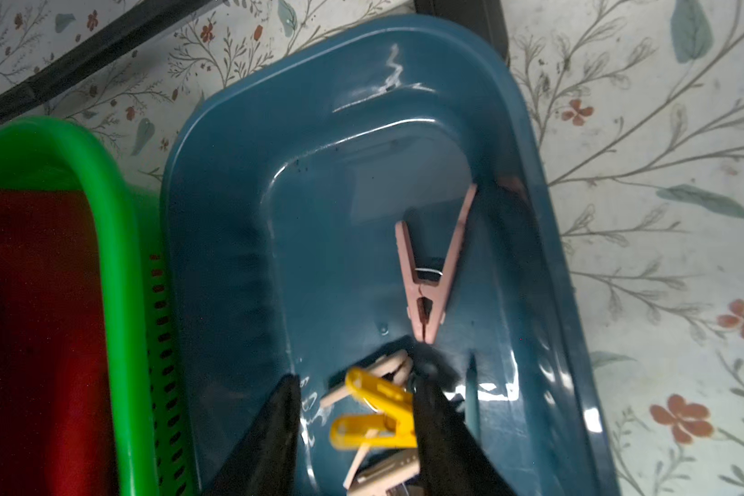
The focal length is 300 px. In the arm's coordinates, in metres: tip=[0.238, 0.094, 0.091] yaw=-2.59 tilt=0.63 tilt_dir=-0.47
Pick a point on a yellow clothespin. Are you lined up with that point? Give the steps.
Yellow clothespin: at (372, 389)
Where the gripper would land if it went straight down: (411, 327)
Error right in the picture ≈ -0.012 m
Error up in the picture ≈ -0.019 m
Picture right, in the arm's axes = (cos(yaw), sin(yaw)) = (cos(-2.59), sin(-2.59)) = (-0.852, -0.524)
Picture up, in the arm's axes = (-sin(yaw), cos(yaw)) = (0.524, -0.852)
Move = error right × picture right + error up × picture up = -0.012 × (-0.852, -0.524) + (-0.019) × (0.524, -0.852) = (0.000, 0.022) m
Goal = tip + move = (0.238, 0.094) + (0.000, 0.022) = (0.238, 0.116) m
Distance to move = √(0.000² + 0.022²) = 0.022 m
Lined up (within 0.02 m)? 0.022 ≥ 0.02, so no
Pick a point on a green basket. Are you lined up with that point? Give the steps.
Green basket: at (43, 153)
Where the gripper would land if it went straight down: (411, 327)
Error right in the picture ≈ -0.161 m
Error up in the picture ≈ 0.083 m
Picture right, in the arm's axes = (cos(yaw), sin(yaw)) = (cos(-2.59), sin(-2.59)) = (-0.852, -0.524)
Picture up, in the arm's axes = (-sin(yaw), cos(yaw)) = (0.524, -0.852)
Move = error right × picture right + error up × picture up = -0.161 × (-0.852, -0.524) + 0.083 × (0.524, -0.852) = (0.181, 0.014) m
Goal = tip + move = (0.238, 0.094) + (0.181, 0.014) = (0.419, 0.108) m
Distance to move = √(0.181² + 0.014²) = 0.182 m
Lined up (within 0.02 m)? 0.182 ≥ 0.02, so no
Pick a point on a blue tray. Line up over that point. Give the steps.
Blue tray: at (351, 139)
Where the gripper would land if it went straight down: (411, 327)
Error right in the picture ≈ -0.033 m
Error up in the picture ≈ 0.099 m
Picture right, in the arm's axes = (cos(yaw), sin(yaw)) = (cos(-2.59), sin(-2.59)) = (-0.852, -0.524)
Picture up, in the arm's axes = (-sin(yaw), cos(yaw)) = (0.524, -0.852)
Move = error right × picture right + error up × picture up = -0.033 × (-0.852, -0.524) + 0.099 × (0.524, -0.852) = (0.080, -0.067) m
Goal = tip + move = (0.238, 0.094) + (0.080, -0.067) = (0.318, 0.027) m
Distance to move = √(0.080² + (-0.067)²) = 0.104 m
Lined up before the move (within 0.02 m)? 0.104 ≥ 0.02, so no
